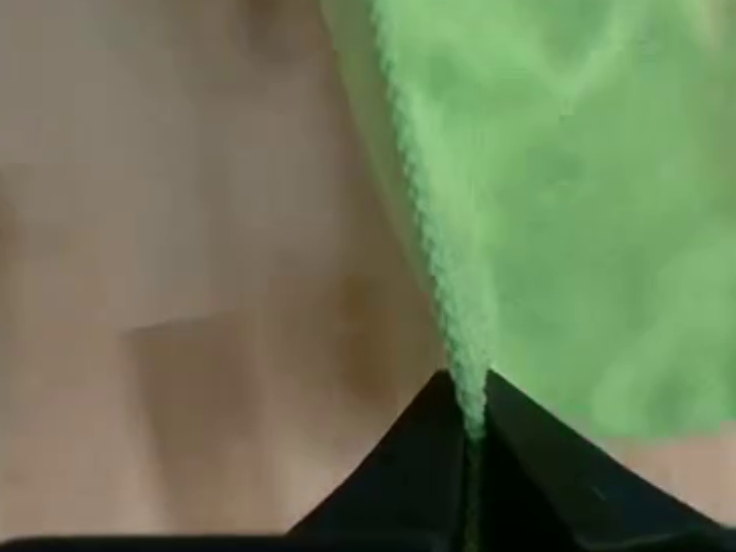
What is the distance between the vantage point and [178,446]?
23.2cm

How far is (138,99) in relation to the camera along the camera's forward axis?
9.33 inches

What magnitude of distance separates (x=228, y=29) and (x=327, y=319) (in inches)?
4.37

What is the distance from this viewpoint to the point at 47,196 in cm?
23.5

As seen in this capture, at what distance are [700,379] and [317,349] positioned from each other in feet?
0.466

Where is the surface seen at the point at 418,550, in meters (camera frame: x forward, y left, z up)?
(0.034, -0.003, -0.015)

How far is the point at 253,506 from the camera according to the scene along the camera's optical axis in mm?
232

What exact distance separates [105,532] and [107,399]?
0.046m

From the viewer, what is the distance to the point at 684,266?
0.232m

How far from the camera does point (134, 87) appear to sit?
0.237m

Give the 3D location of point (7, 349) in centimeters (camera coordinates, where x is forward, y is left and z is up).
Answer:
(23.2, 12.5, -2.6)

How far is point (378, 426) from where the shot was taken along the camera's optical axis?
9.30 inches

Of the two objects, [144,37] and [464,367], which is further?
[144,37]

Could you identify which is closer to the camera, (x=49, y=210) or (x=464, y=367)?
(x=464, y=367)

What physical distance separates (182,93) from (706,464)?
240 millimetres

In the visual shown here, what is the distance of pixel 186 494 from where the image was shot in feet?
0.759

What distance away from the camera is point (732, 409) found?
239mm

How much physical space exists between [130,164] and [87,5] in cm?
5.8

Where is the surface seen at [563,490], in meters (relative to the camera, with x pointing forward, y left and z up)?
(0.064, -0.020, -0.021)
